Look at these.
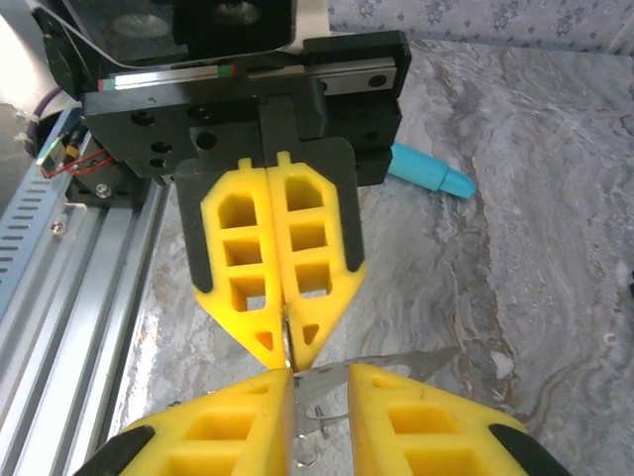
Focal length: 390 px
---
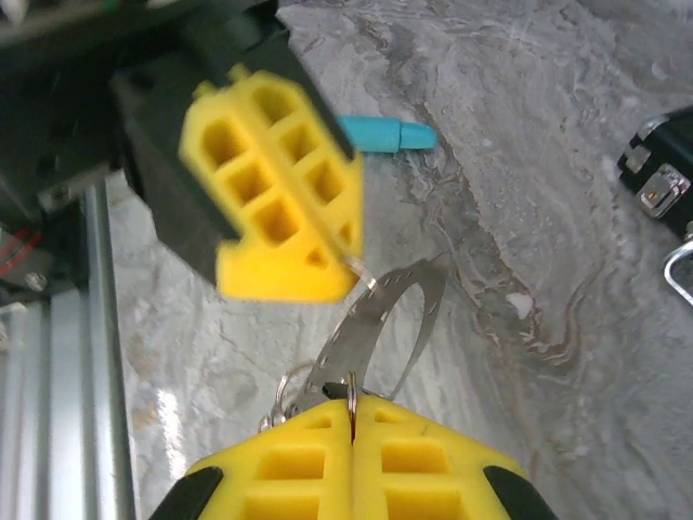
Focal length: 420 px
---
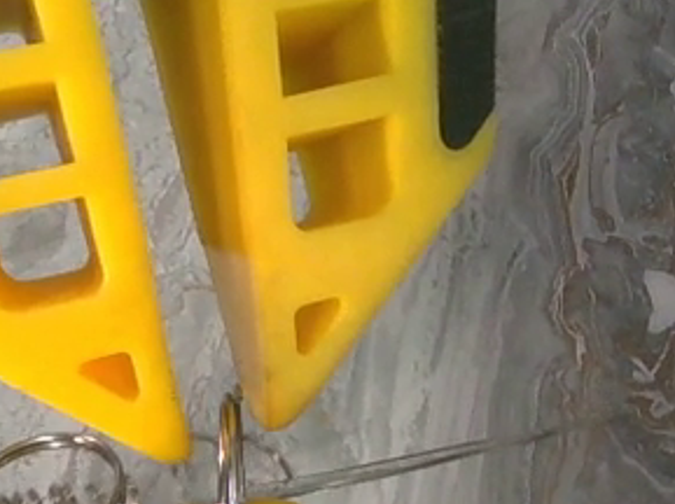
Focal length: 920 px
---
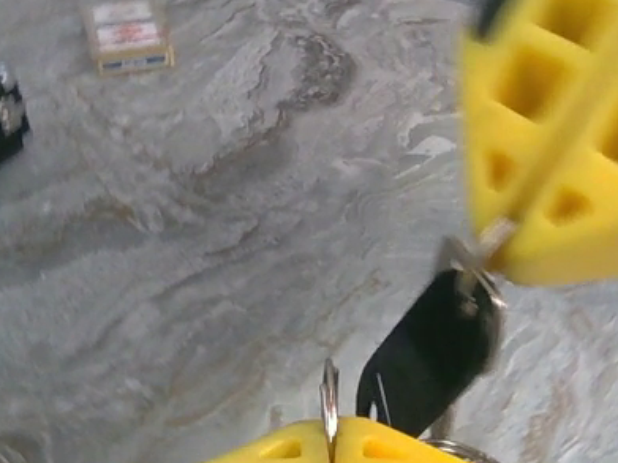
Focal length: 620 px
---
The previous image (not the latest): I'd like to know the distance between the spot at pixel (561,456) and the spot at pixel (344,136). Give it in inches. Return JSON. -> {"answer_in": 9.3}
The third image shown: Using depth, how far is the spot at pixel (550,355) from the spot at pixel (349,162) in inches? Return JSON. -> {"answer_in": 9.1}
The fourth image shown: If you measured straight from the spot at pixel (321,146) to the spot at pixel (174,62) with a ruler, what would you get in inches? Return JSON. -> {"answer_in": 6.0}
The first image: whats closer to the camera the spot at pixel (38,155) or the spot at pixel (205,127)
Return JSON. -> {"answer": "spot at pixel (205,127)"}
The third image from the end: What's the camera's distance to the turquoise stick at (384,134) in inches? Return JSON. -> {"answer_in": 15.4}
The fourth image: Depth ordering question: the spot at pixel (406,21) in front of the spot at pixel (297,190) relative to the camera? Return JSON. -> {"answer": false}
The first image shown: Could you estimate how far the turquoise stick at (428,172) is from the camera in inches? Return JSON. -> {"answer_in": 15.6}
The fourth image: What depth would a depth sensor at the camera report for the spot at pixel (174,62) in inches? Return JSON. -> {"answer_in": 19.4}
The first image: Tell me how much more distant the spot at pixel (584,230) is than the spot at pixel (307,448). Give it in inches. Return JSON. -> {"answer_in": 5.7}
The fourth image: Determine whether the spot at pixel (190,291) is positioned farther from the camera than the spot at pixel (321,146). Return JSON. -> {"answer": false}
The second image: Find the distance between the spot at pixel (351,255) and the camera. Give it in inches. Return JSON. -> {"answer_in": 4.7}
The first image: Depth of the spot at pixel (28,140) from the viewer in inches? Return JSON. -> {"answer_in": 15.8}
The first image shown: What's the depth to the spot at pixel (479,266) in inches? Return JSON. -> {"answer_in": 14.4}
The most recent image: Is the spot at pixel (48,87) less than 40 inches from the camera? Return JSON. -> {"answer": true}
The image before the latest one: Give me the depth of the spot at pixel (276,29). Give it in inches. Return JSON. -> {"answer_in": 3.3}
